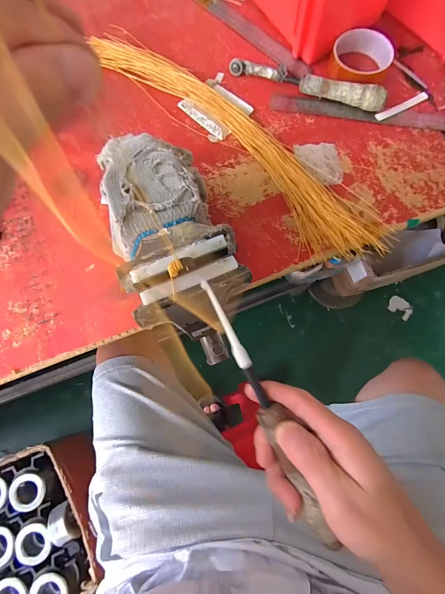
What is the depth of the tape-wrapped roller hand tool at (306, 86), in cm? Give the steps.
Edges: (229, 62), (385, 101)
True size parallel to the image plane ≈ 23.0 cm
Size in pixels = √((385 − 229)² + (101 − 62)²) = 161 px
Focal length ≈ 300 px
Distance from the camera = focal length × true size ÷ size in pixels = 300 × 23.0 ÷ 161 = 42.9 cm
